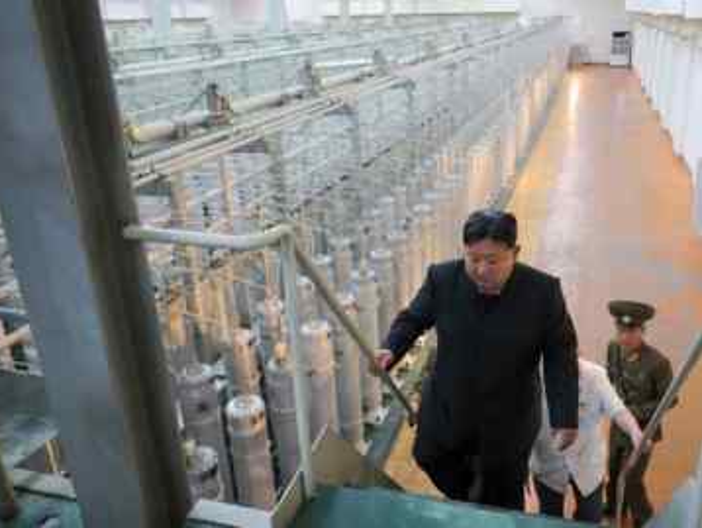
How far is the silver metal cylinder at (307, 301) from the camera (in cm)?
306.4
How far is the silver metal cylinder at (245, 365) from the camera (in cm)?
274.2
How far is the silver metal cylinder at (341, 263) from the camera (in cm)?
360.0
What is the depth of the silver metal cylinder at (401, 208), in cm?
428.1
